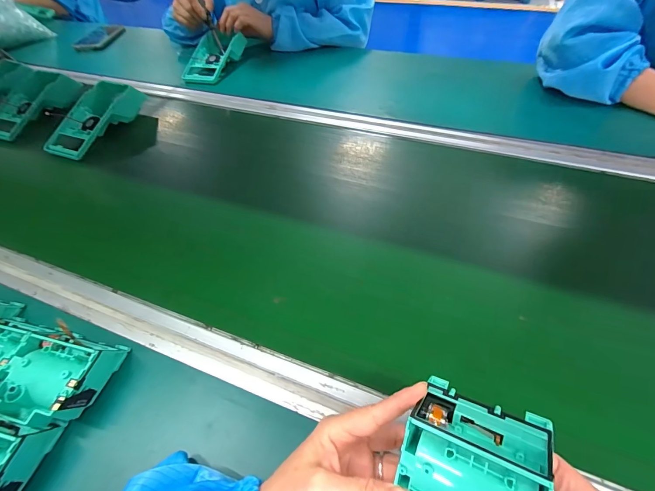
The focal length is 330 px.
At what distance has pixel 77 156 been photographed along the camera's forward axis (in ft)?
1.78

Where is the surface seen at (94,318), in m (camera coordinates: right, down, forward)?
(-0.253, 0.080, 0.356)

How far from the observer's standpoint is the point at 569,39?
0.55 metres

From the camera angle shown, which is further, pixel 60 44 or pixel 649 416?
pixel 60 44

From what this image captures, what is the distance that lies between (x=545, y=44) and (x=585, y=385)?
2.202 ft

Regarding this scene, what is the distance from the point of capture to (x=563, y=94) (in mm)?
603

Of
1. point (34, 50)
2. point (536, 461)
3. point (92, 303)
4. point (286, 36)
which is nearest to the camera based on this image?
point (536, 461)

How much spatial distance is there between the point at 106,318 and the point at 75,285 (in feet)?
0.24

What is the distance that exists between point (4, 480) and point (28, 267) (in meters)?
0.26

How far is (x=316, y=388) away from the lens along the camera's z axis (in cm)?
29.8

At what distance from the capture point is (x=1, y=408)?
271mm

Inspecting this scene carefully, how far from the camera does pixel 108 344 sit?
32.7 cm

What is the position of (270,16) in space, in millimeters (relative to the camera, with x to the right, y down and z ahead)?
(-137, -550, 785)

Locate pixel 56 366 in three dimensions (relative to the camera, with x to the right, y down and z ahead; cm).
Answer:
(-23.7, 10.6, 28.6)

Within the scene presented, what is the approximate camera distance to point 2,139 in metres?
0.58

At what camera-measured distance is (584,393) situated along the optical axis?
65.1cm

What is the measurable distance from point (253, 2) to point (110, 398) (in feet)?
2.87

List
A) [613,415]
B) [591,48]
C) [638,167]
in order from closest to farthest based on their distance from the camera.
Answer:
[638,167], [591,48], [613,415]

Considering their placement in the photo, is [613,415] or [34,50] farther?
[34,50]

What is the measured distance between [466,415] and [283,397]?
0.16 meters

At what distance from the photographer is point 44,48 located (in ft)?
3.04

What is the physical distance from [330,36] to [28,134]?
0.67 m

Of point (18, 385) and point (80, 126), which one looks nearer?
point (18, 385)
